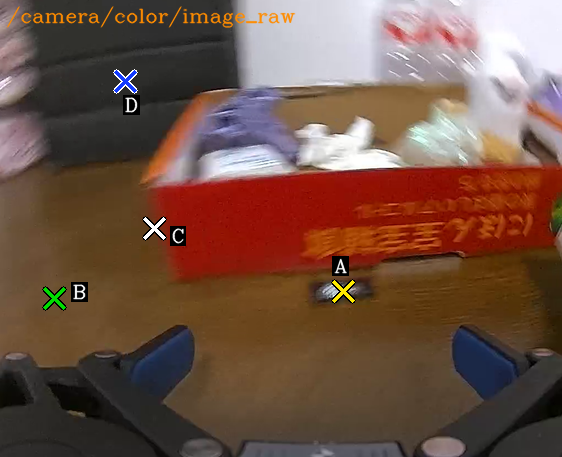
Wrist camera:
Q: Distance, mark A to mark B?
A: 19.2 centimetres
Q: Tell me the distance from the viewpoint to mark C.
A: 31.7 centimetres
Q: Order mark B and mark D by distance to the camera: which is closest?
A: mark B
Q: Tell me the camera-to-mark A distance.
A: 23.4 centimetres
